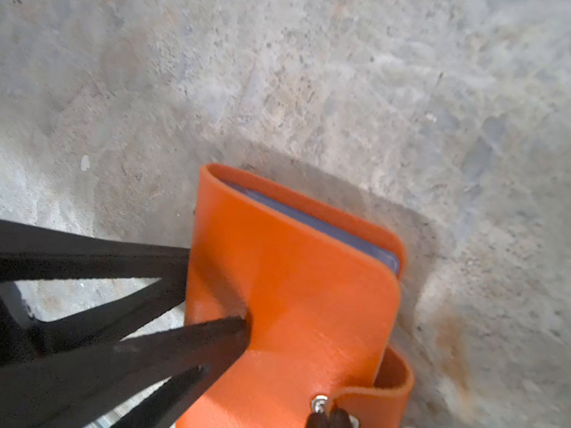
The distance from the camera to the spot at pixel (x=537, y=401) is 7.7 cm.
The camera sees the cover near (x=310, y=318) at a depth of 9.6 cm.
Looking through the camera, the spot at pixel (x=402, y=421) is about 9.9 cm away.
